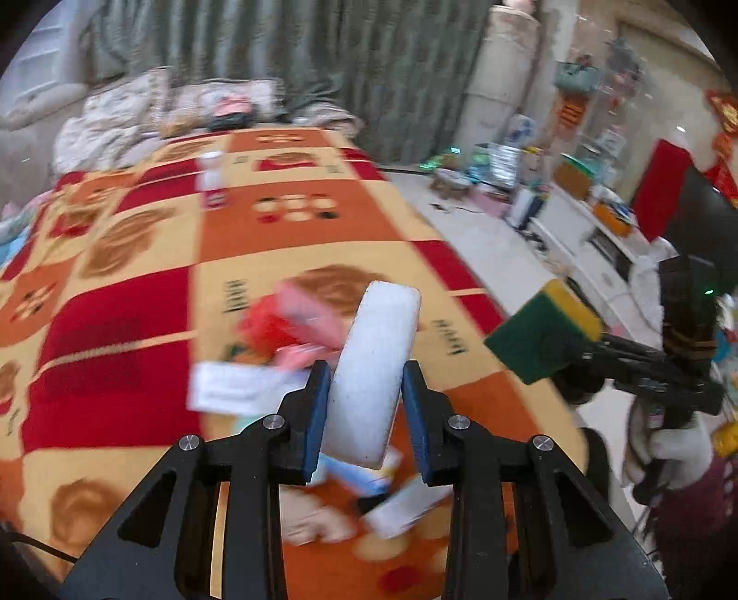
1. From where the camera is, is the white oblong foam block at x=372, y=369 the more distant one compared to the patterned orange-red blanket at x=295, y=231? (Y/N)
N.
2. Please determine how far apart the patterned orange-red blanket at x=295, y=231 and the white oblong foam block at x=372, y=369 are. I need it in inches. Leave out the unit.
15.0
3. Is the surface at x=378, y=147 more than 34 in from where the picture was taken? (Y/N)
Y.
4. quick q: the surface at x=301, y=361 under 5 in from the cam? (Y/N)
N.
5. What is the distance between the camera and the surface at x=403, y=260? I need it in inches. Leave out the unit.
17.7
